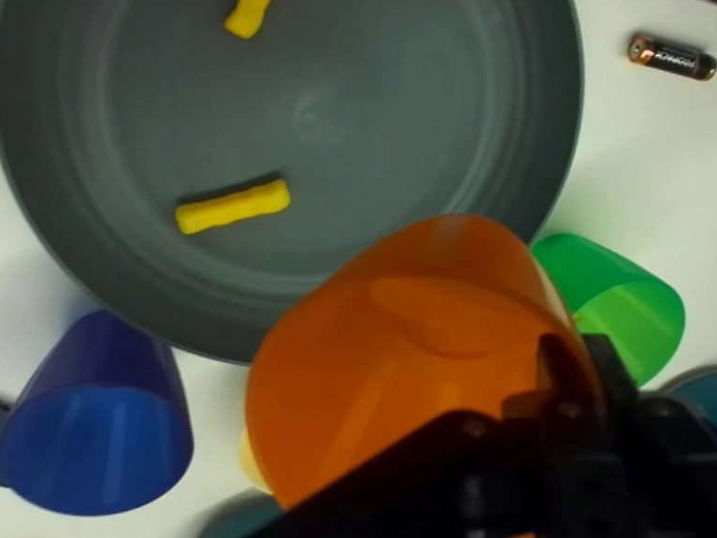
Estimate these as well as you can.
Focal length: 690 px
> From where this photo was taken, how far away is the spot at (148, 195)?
Maybe 335 millimetres.
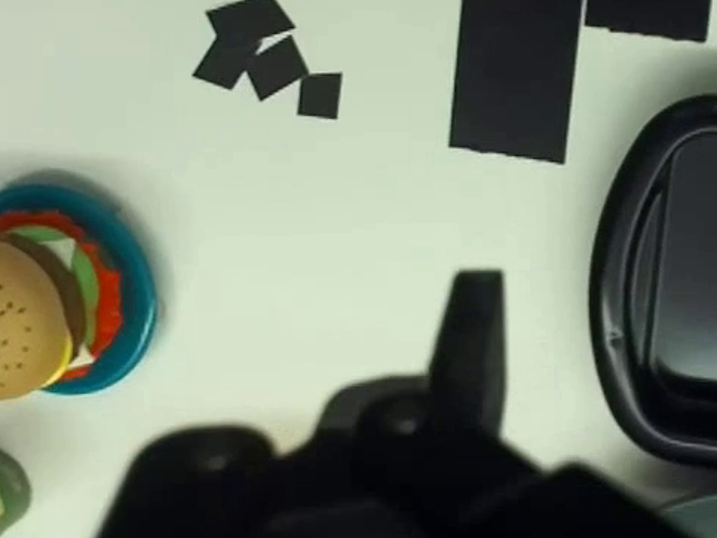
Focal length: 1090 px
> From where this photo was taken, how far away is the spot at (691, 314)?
Maybe 442 millimetres.
